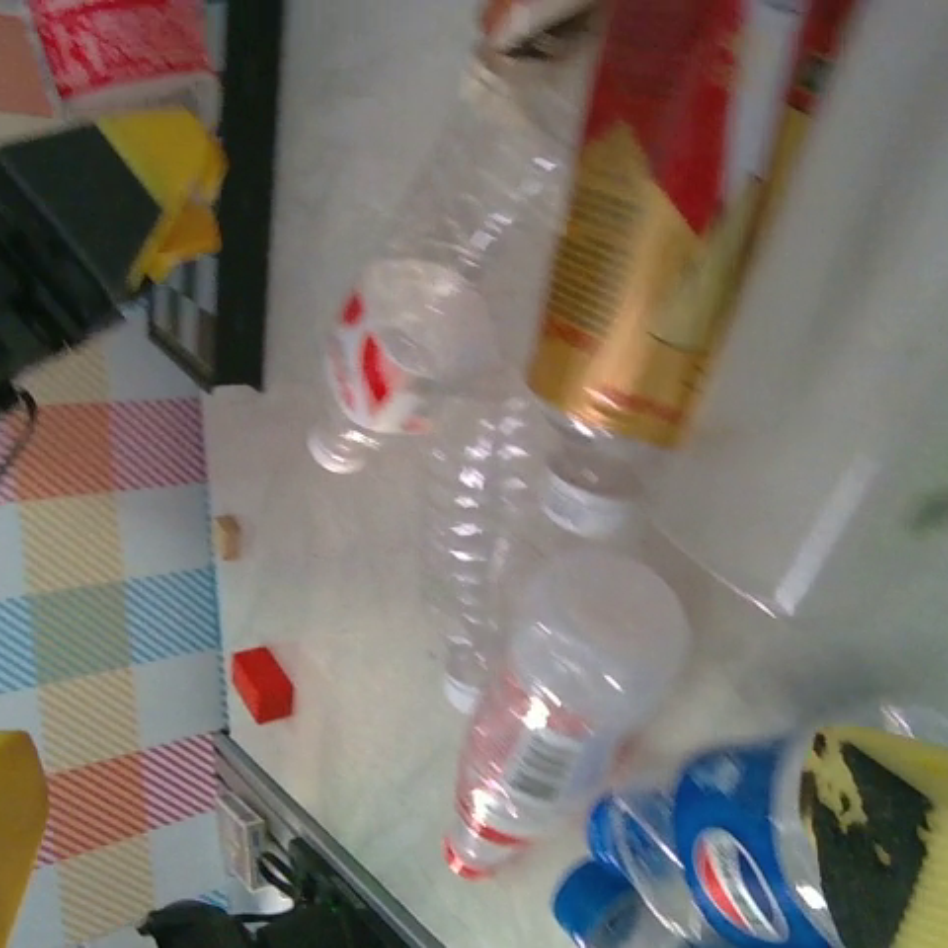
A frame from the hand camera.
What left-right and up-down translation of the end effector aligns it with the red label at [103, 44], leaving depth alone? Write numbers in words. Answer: left one hundred six millimetres and up eighty-nine millimetres
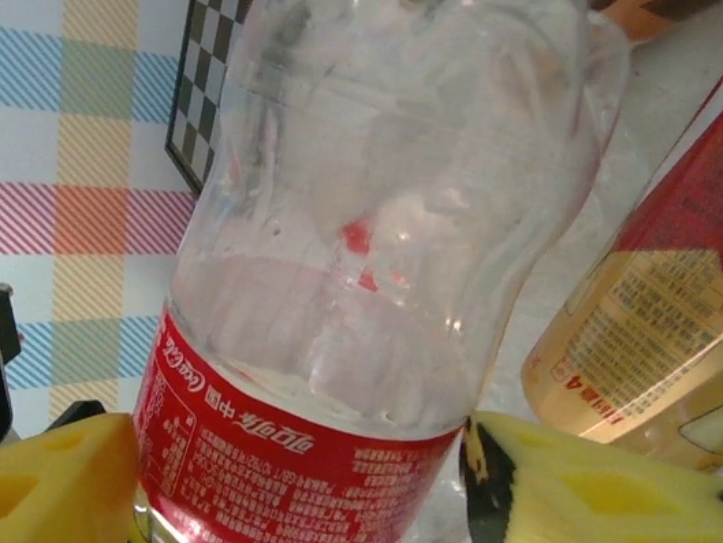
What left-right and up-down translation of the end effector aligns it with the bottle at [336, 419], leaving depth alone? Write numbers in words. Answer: right six millimetres and up fourteen millimetres
